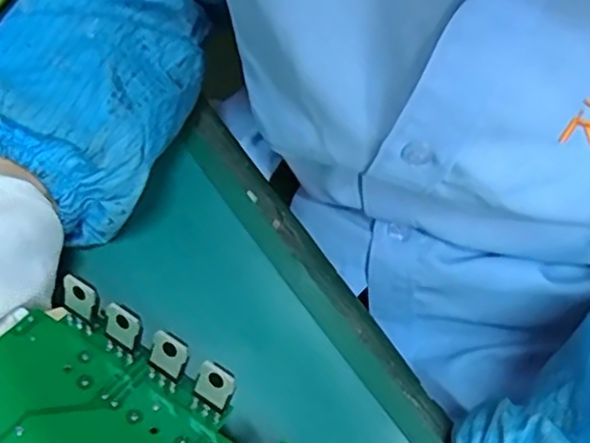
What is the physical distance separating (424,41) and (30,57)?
7.47 inches

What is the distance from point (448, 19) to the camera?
8.62 inches

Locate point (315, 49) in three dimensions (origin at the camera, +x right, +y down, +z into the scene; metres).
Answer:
(0.008, -0.065, 0.261)

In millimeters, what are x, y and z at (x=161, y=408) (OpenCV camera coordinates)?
(-54, 75, 260)

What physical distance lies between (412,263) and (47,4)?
239mm

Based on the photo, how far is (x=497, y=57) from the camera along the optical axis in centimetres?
23.1

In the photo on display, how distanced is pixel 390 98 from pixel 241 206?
13.5 centimetres

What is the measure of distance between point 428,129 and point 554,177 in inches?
2.08

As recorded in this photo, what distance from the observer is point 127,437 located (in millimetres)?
249

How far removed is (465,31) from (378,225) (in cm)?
18.5

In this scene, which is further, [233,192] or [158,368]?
[233,192]

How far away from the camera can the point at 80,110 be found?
311mm

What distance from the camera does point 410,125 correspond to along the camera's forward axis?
25.2 centimetres

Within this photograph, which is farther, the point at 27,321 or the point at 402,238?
the point at 402,238

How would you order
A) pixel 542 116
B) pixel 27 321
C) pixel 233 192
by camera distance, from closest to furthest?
pixel 542 116 → pixel 27 321 → pixel 233 192

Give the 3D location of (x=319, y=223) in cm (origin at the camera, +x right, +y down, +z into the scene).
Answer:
(1.5, 0.3, 41.7)

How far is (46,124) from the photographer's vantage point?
300 mm

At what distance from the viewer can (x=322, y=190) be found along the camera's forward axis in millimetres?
378

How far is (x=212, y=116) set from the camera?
0.397 meters

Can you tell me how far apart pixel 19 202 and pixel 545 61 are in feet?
0.719

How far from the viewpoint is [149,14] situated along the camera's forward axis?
36.0 centimetres

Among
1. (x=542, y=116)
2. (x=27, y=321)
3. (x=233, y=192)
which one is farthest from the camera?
(x=233, y=192)

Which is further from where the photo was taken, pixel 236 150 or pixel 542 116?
pixel 236 150
